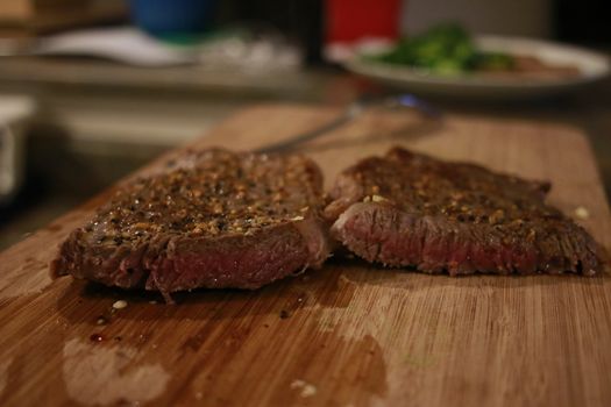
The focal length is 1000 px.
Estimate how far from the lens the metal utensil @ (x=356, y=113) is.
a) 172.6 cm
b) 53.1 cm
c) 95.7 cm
b)
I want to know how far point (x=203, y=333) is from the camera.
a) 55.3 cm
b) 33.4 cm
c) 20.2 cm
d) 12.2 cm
b)
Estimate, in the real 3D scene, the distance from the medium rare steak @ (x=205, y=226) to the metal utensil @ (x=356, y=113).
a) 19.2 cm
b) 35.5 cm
a)
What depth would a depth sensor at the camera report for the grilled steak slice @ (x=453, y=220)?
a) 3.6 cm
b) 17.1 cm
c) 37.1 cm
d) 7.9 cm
c)
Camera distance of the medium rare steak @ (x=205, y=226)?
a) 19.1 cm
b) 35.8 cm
b)
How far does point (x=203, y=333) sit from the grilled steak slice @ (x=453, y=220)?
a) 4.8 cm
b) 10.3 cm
b)
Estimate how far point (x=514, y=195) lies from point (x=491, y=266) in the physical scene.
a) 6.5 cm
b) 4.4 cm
b)
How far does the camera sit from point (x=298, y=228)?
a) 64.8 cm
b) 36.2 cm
b)
